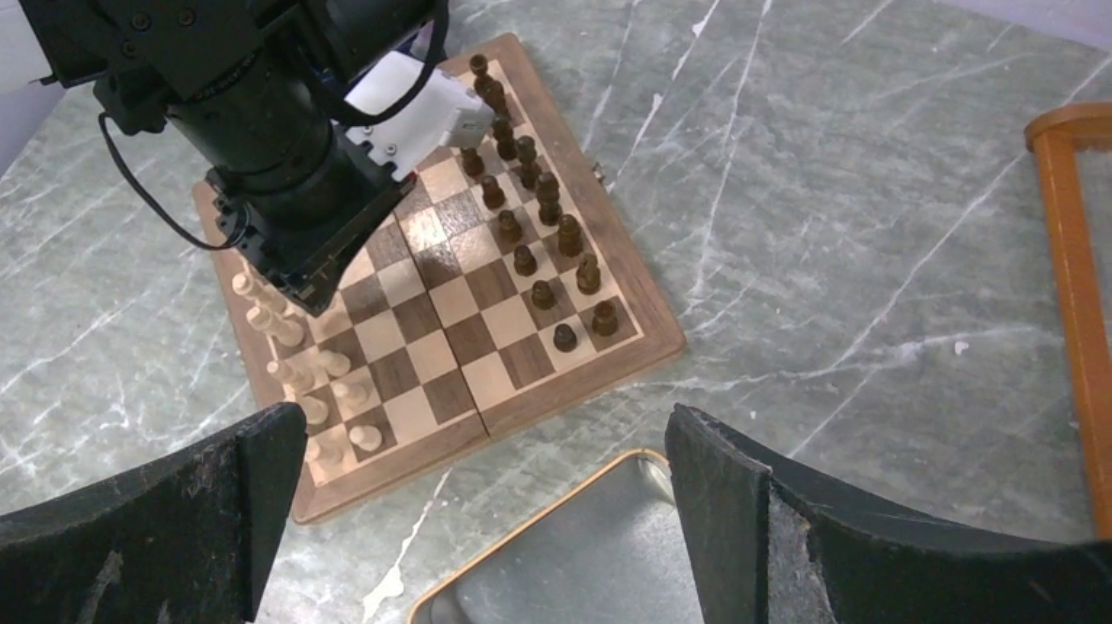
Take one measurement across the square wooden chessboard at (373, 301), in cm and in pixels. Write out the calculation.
Real span ≈ 28.8 cm
Opposite edges: (245, 366), (602, 187)
Span in pixels = √((602 - 245)² + (366 - 187)²) = 399 px
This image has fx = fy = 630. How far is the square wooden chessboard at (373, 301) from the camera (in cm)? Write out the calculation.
Distance from the camera = focal length × real span / span in pixels = 630 × 28.8 / 399 = 45.5 cm
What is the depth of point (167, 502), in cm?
9.2
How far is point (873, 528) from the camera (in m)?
0.07
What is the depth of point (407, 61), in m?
0.34
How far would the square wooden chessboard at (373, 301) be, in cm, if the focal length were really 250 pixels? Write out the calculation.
Distance from the camera = focal length × real span / span in pixels = 250 × 28.8 / 399 = 18.0 cm
